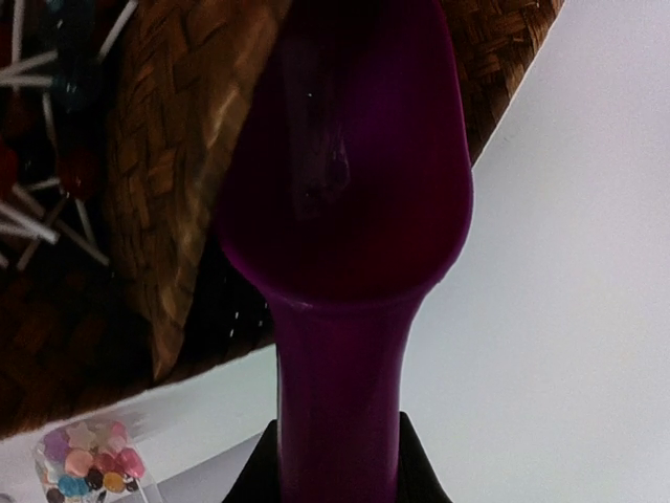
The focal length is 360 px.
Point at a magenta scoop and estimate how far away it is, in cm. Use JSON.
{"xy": [345, 209], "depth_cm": 8.7}
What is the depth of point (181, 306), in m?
0.068
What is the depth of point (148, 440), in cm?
27.7
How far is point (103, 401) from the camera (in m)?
0.066
